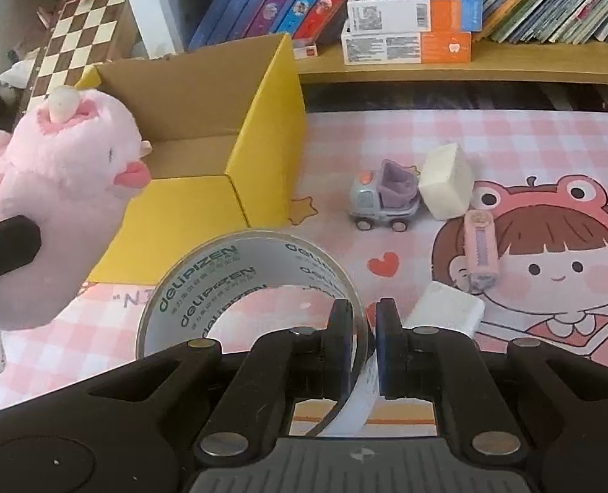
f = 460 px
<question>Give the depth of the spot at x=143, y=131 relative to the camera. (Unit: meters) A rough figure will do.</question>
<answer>About 0.52 meters.</answer>
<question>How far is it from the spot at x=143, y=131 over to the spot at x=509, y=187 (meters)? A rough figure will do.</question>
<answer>About 0.41 meters.</answer>
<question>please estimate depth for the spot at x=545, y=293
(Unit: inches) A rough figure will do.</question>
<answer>About 12 inches.</answer>
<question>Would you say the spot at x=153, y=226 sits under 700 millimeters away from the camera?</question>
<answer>Yes.</answer>
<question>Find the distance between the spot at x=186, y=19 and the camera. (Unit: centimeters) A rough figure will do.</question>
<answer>About 54 centimeters.</answer>
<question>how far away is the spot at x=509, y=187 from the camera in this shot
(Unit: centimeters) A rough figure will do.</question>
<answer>About 38 centimeters.</answer>
